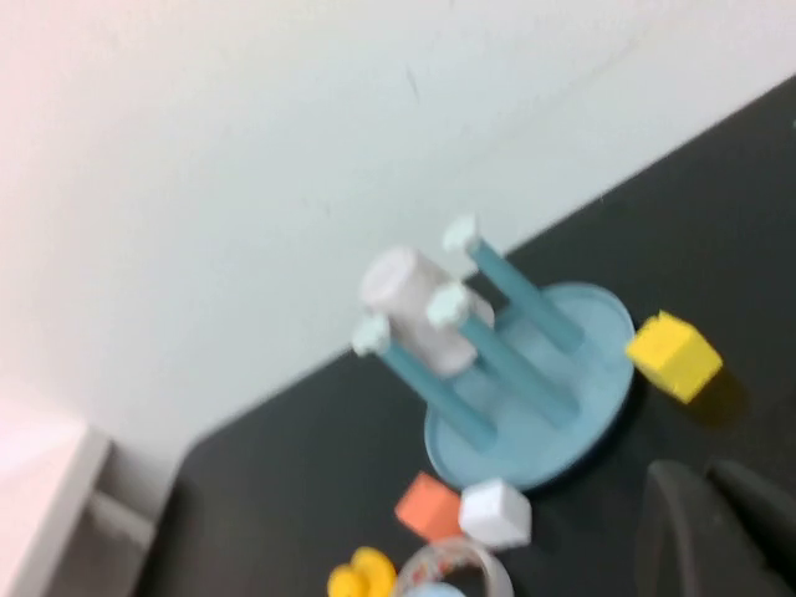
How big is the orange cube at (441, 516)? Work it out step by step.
Real size ≈ 4.0 cm
Edges: (407, 493), (461, 530)
Size in the image = √((461 − 407)² + (530 − 493)²) = 65 px
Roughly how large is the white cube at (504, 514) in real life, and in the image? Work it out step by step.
Real size ≈ 3.8 cm
Edges: (459, 514), (530, 514)
Size in the image = 530 − 459 = 71 px
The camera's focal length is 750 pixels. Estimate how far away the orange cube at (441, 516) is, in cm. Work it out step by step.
Distance from the camera = focal length × real size ÷ size in the image = 750 × 4.0 ÷ 65 = 46.2 cm
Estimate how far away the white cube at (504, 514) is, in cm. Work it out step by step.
Distance from the camera = focal length × real size ÷ size in the image = 750 × 3.8 ÷ 71 = 40.1 cm
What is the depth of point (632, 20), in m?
0.472
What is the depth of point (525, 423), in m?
0.443
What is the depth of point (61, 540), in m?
0.850
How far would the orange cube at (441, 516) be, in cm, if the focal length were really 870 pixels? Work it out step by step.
Distance from the camera = focal length × real size ÷ size in the image = 870 × 4.0 ÷ 65 = 53.5 cm
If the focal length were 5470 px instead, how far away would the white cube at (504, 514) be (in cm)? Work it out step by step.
Distance from the camera = focal length × real size ÷ size in the image = 5470 × 3.8 ÷ 71 = 292.8 cm
